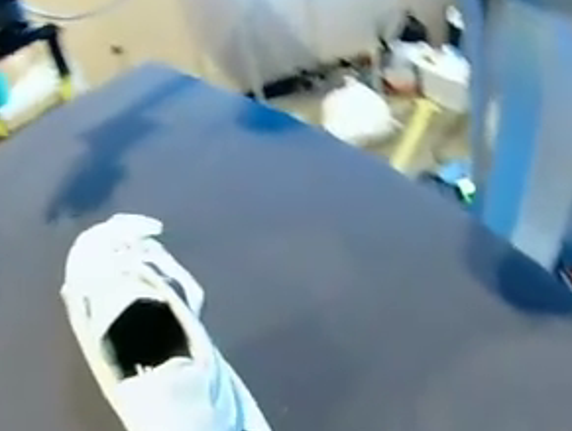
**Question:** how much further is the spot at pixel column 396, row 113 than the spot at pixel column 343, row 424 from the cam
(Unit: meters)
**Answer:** ~2.03 meters.

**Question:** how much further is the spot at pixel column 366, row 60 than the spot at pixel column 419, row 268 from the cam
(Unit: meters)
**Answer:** ~2.40 meters.

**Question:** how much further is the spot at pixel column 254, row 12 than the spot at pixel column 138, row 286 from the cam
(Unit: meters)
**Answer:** ~2.01 meters.

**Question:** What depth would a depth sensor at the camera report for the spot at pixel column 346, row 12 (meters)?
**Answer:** ~2.54 meters.

